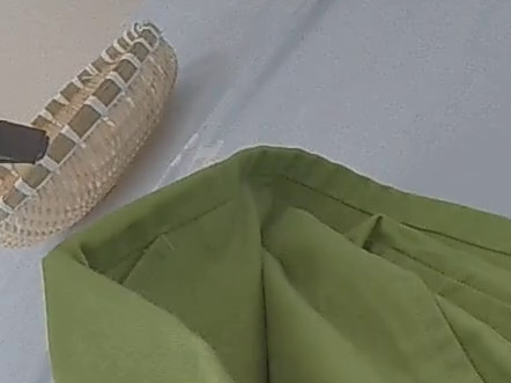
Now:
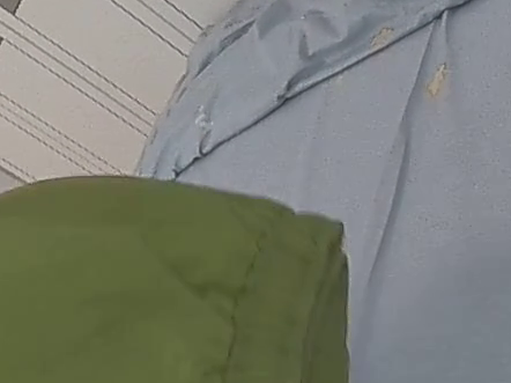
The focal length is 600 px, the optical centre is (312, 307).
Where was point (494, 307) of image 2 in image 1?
[392, 25]
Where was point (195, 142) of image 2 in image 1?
out of view
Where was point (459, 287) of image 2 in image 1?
[377, 9]
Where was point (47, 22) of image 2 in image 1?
out of view
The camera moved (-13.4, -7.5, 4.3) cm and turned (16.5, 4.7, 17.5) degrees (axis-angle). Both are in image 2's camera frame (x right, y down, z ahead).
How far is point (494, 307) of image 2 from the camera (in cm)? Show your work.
In image 1: (392, 25)
Lens distortion: too large to triangulate
Depth by eye ≈ 36.7 cm
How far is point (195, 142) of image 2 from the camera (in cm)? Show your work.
In image 1: out of view, so can't triangulate
Depth by eye ≈ 100.2 cm
